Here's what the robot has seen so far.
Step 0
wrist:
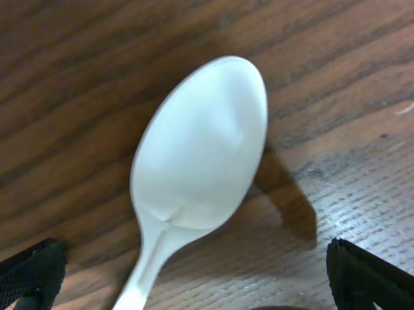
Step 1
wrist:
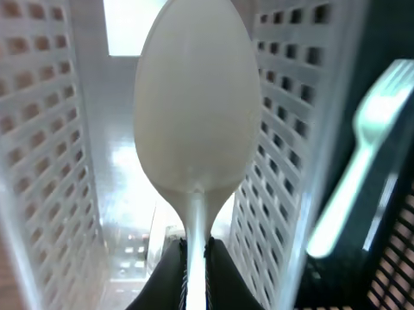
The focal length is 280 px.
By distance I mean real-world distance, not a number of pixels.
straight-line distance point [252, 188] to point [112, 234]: 11.9 centimeters.
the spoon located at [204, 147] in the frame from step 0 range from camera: 9.0 centimeters.
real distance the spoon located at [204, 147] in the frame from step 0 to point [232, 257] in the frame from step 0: 4.3 centimeters.
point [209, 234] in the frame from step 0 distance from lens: 10.0 centimeters.
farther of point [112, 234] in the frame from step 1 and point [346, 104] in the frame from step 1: Point [112, 234] in the frame from step 1.
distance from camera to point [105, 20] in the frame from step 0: 8.1 centimeters.
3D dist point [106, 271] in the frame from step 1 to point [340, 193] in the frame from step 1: 19.5 centimeters.
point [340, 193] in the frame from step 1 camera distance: 20.7 centimeters.
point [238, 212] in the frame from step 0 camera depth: 9.9 centimeters.
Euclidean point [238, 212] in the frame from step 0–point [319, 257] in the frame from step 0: 3.7 centimeters.
